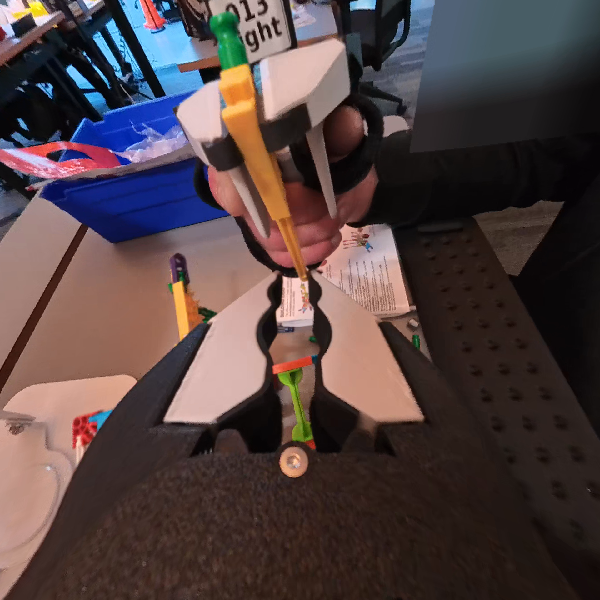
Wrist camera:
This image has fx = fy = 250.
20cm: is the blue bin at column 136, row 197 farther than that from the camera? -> Yes
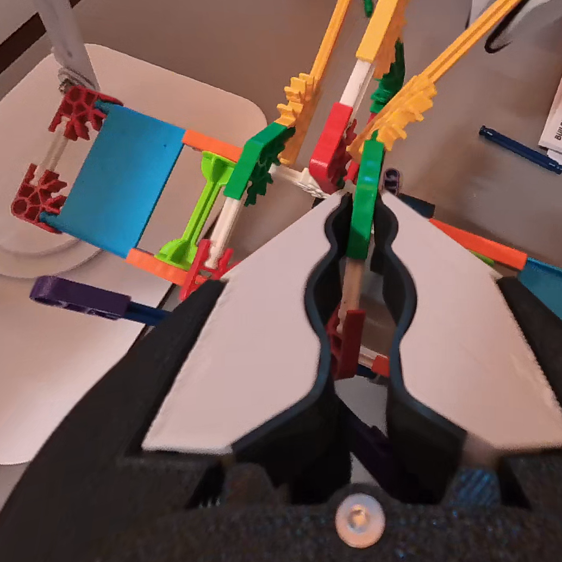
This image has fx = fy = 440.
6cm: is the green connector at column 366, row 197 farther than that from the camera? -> Yes
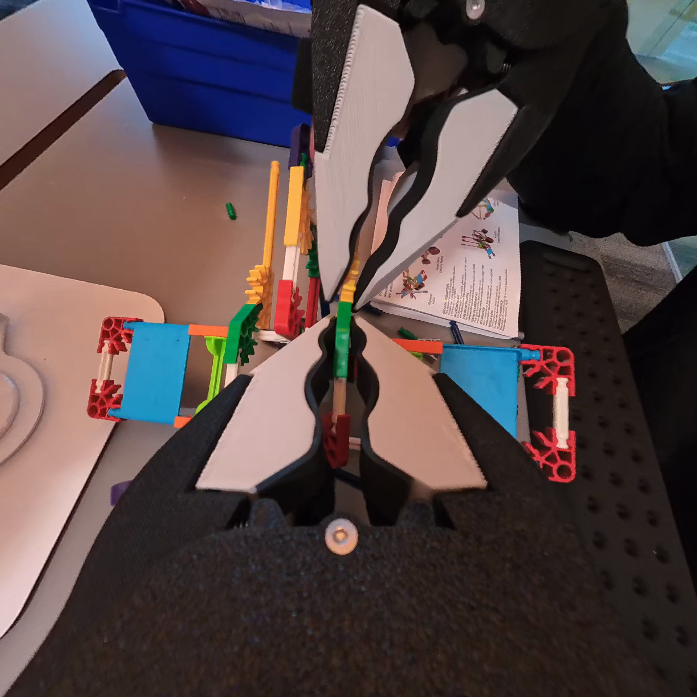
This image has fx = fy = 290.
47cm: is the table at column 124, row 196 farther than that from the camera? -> No
